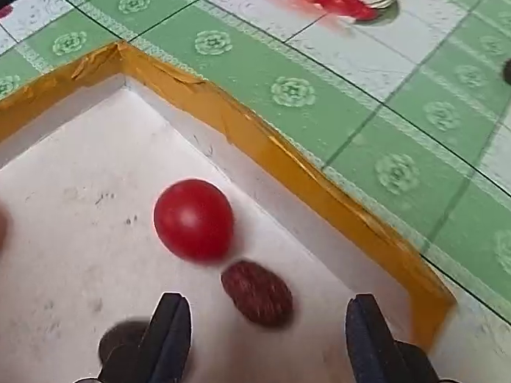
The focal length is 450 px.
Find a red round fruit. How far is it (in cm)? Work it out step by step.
Position in the image: (192, 213)
Endpoints: (193, 179), (193, 260)
Apparent size = 260 - 179 = 81 px
True size ≈ 3.0 cm
Distance from the camera = focal length * true size / apparent size = 450 * 3.0 / 81 = 16.7 cm
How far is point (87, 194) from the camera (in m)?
0.185
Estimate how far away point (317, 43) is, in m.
0.250
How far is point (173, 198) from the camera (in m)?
0.160
